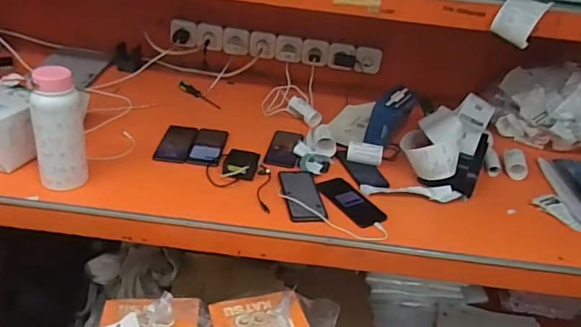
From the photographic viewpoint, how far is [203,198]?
1.022m

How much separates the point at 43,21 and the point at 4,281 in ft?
3.648

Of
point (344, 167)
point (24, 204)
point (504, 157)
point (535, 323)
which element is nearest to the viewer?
point (24, 204)

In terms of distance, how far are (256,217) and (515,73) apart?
902 mm

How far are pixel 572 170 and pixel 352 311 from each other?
0.720 m

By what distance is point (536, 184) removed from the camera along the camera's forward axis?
1206 millimetres

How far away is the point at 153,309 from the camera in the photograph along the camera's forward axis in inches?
30.90

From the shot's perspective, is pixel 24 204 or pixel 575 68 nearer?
pixel 24 204

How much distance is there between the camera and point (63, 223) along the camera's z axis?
0.998m

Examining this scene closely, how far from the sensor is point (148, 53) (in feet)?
4.904

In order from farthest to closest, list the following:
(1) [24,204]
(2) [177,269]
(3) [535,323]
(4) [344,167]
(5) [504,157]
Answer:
(3) [535,323] → (2) [177,269] → (5) [504,157] → (4) [344,167] → (1) [24,204]

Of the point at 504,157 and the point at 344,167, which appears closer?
the point at 344,167

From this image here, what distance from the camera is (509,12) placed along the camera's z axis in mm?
1068

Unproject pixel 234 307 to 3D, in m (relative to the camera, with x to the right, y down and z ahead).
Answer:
(-0.105, 0.271, 0.929)

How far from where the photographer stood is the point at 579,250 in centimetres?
100.4

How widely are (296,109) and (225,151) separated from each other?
0.912ft

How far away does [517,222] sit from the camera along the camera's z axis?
1065 mm

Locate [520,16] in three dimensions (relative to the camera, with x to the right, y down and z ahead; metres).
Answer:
(0.492, -0.314, 1.062)

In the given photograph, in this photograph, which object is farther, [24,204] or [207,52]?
[207,52]

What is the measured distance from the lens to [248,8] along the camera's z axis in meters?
1.455

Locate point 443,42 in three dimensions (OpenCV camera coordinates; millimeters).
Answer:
(451, -357, 1458)

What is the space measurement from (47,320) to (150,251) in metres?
0.337

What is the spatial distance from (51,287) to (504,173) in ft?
4.132
